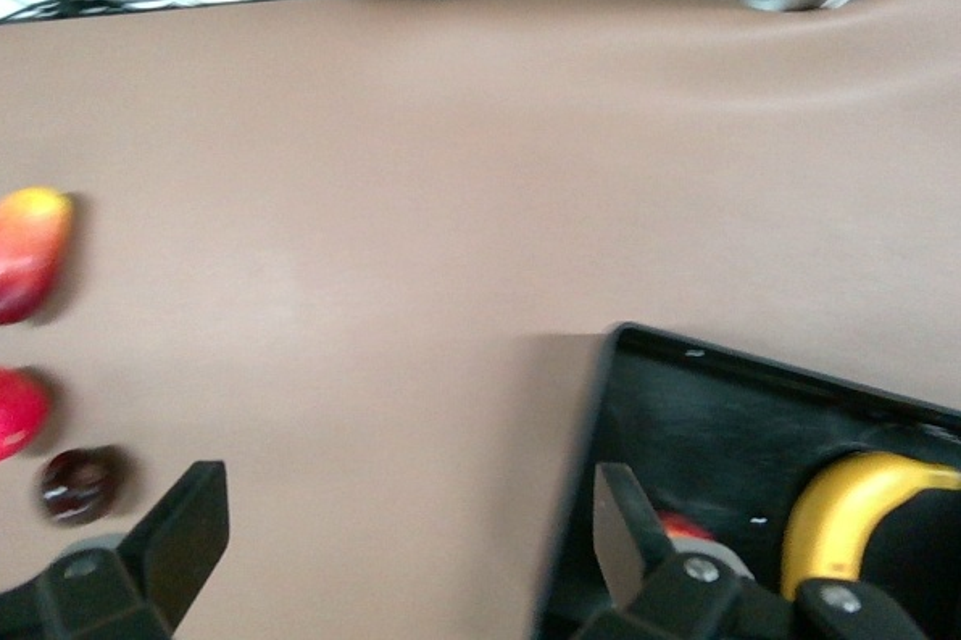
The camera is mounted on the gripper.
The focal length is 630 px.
Is the target, the dark fruit at 81,479, left or right of where the fingers are? Tell me briefly.
=> It's left for the dark fruit at 81,479.
how do i move the hand so it points straight at the banana at 834,519, left/right and up/down
Tell me briefly.
=> Approximately 27.8 cm right and 14.2 cm down.
Where along the depth axis is the dark fruit at 81,479, counting from the camera? Tell me briefly.
=> Estimated at 48.6 cm.
would 60 cm of forward travel leave the gripper short of the banana at 834,519
True or false?
=> false
